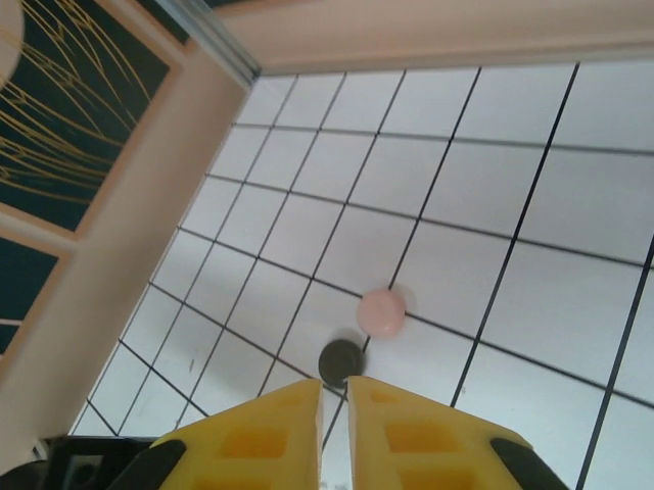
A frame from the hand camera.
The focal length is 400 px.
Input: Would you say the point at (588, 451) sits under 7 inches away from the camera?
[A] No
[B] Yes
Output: [A]
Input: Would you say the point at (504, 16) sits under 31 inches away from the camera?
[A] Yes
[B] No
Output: [A]
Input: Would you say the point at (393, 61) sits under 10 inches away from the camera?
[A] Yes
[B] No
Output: [B]
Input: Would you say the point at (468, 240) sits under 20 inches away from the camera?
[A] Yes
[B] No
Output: [A]
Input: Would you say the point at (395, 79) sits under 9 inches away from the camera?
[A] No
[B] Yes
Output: [A]
